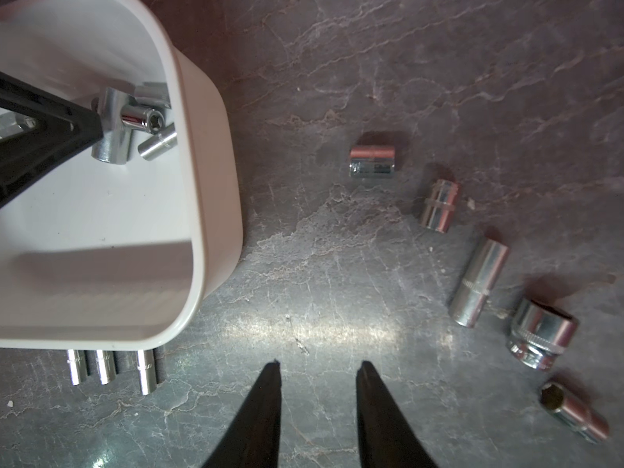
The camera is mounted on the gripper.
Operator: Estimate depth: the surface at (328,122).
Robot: Close to 16.3 cm.
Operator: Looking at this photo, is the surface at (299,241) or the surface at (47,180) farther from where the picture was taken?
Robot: Probably the surface at (47,180).
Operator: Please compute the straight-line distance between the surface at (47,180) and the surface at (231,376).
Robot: I'd say 21.1 cm.
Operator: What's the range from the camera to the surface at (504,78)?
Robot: Roughly 13.8 cm from the viewpoint.
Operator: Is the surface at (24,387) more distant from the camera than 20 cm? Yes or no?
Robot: Yes.
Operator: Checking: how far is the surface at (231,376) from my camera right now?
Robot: About 20.6 cm.
